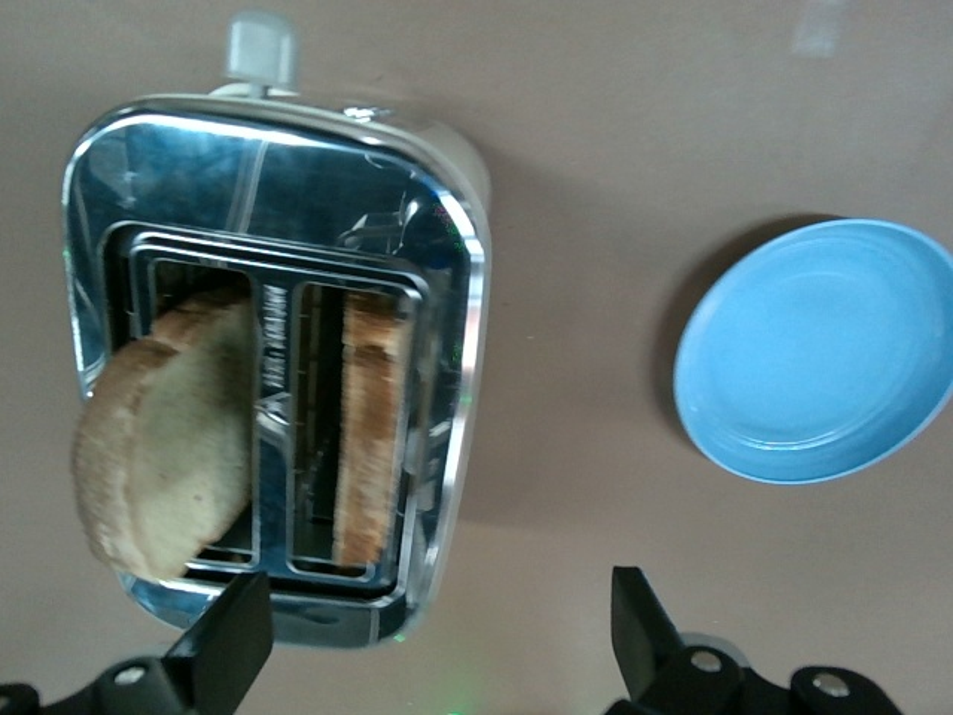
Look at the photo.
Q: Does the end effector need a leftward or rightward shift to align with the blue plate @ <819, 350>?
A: Right
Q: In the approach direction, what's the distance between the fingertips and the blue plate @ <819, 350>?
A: About 24.9 centimeters
